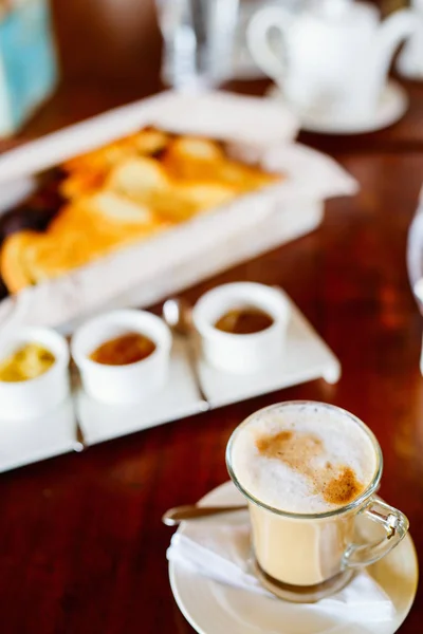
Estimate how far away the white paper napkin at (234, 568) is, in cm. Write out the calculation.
Opposite edges: (176, 531), (394, 615)
True size across the view ≈ 15.6 cm
Apparent size = sqrt((394 - 176)^2 + (615 - 531)^2) = 234 px
Focal length ≈ 700 px
Distance = focal length * true size / apparent size = 700 * 15.6 / 234 = 46.7 cm
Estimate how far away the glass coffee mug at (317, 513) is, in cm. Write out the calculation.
Opposite edges: (267, 406), (337, 591)
True size across the view ≈ 12.9 cm
Apparent size = sqrt((337 - 267)^2 + (591 - 406)^2) = 198 px
Distance = focal length * true size / apparent size = 700 * 12.9 / 198 = 45.6 cm
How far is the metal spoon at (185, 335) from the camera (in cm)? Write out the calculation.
Opposite edges: (185, 300), (201, 399)
True size across the view ≈ 9.7 cm
Apparent size = sqrt((201 - 185)^2 + (399 - 300)^2) = 100 px
Distance = focal length * true size / apparent size = 700 * 9.7 / 100 = 67.9 cm
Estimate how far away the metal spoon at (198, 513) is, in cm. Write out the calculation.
Opposite edges: (163, 523), (246, 504)
True size across the view ≈ 6.0 cm
Apparent size = sqrt((246 - 163)^2 + (523 - 504)^2) = 85 px
Distance = focal length * true size / apparent size = 700 * 6.0 / 85 = 49.4 cm
